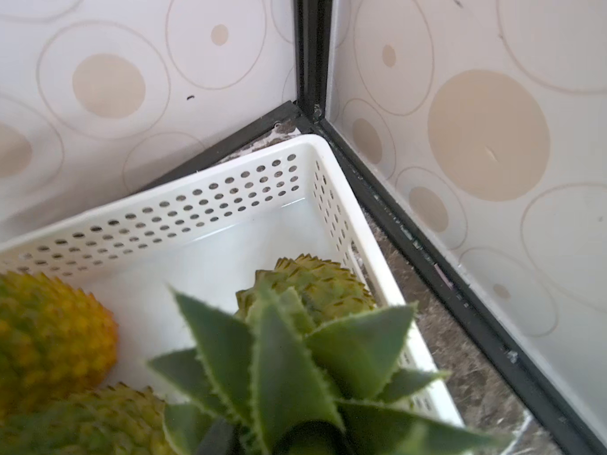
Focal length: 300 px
Q1. By how much should the gripper move forward to bring its tips level with the white basket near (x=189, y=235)?
A1. Roughly 0.219 m

Q2. Work out how far left or right the white basket is from the claw.
A2. Left: 0.118 m

Q3. My fingers vs the pineapple near (x=2, y=343): how far apart, left to right?
A3. Left: 0.179 m

Q4. How far away from the viewer does the pineapple near (x=2, y=343) sit?
A4. Roughly 0.178 m

